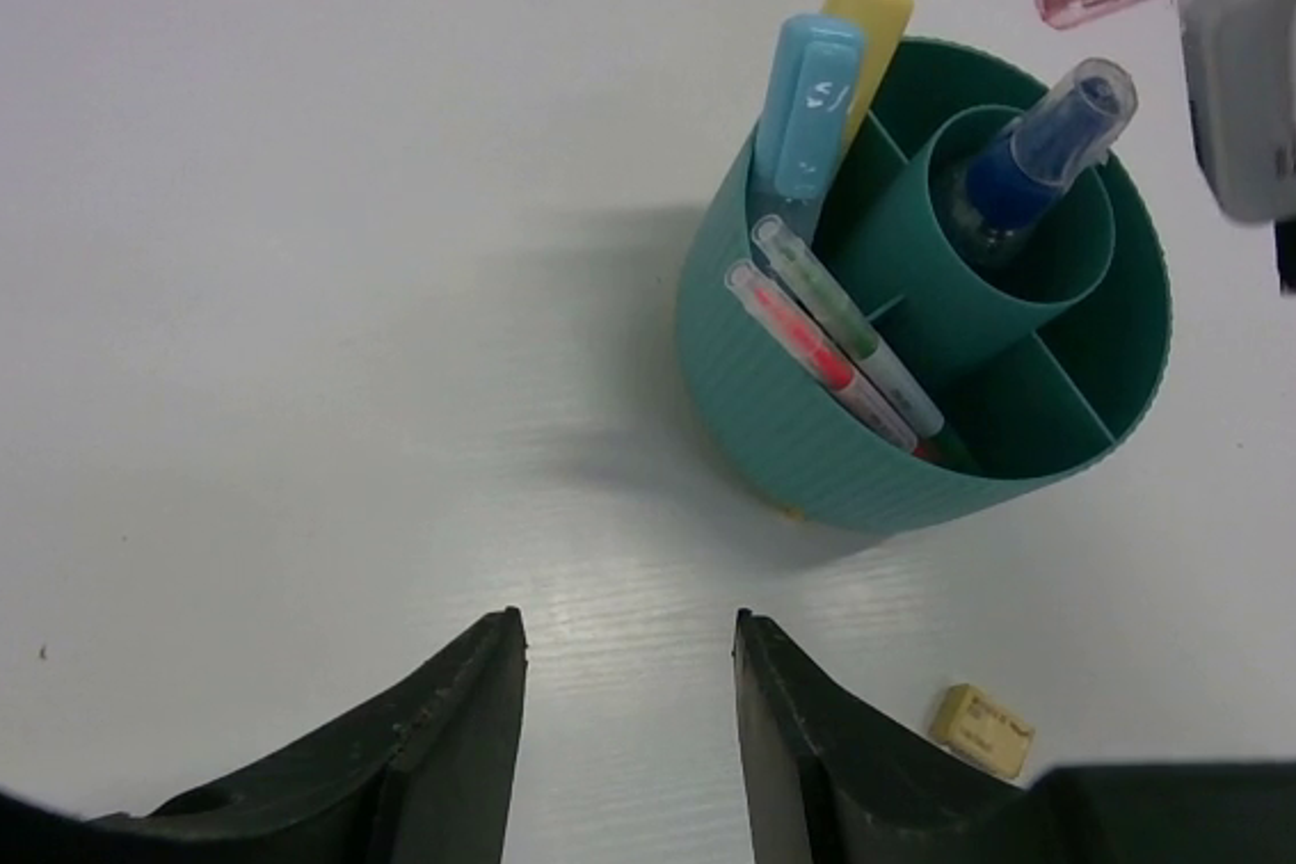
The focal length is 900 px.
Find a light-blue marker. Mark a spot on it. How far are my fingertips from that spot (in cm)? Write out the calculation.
Where the fingertips would meet: at (626, 633), depth ~ 14.9 cm
Light-blue marker: at (819, 51), depth ~ 23.0 cm
Ahead = object depth - fingertip depth = 23.0 - 14.9 = 8.1 cm
Right of the fingertips ~ 4.6 cm
Down from the fingertips ~ -14.0 cm
Total distance = sqrt(ahead**2 + right**2 + down**2) = sqrt(8.1**2 + 4.6**2 + (-14.0)**2) = 16.8 cm
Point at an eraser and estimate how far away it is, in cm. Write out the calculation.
Location: (974, 728)
Edge pixels: (942, 706), (1026, 756)
Size in pixels = sqrt((1026 - 942)**2 + (756 - 706)**2) = 98 px
Physical size ~ 3.6 cm
Depth = focal length * physical size / size in pixels = 900 * 3.6 / 98 = 33.1 cm
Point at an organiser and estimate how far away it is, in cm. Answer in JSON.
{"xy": [1041, 389], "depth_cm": 27.5}
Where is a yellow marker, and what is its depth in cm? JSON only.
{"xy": [883, 8], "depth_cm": 24.0}
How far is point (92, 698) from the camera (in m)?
0.259
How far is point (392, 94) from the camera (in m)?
0.329
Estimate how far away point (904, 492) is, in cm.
26.7
